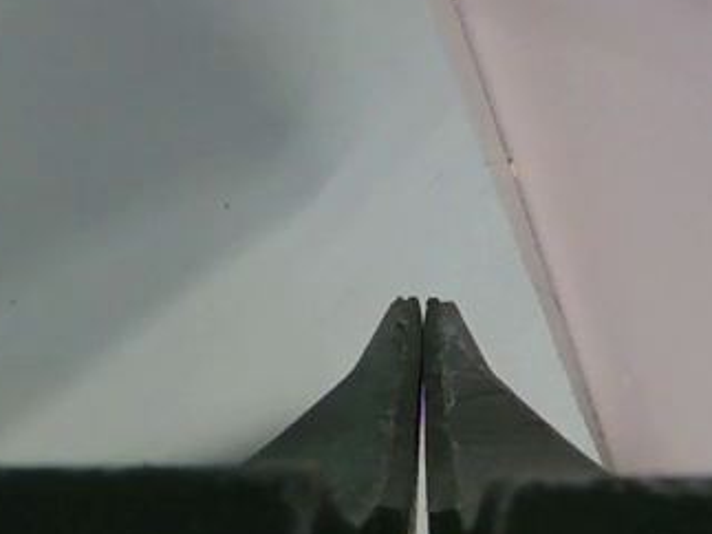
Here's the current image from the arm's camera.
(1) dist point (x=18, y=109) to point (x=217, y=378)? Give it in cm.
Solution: 5.8 centimeters
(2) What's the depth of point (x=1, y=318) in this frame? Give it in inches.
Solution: 4.6 inches
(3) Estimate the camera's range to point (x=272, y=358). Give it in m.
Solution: 0.158 meters
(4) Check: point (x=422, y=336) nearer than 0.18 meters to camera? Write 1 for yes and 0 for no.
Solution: 1
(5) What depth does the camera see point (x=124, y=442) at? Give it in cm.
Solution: 14.0 centimeters
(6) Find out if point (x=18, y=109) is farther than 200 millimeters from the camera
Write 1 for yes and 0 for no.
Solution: 0
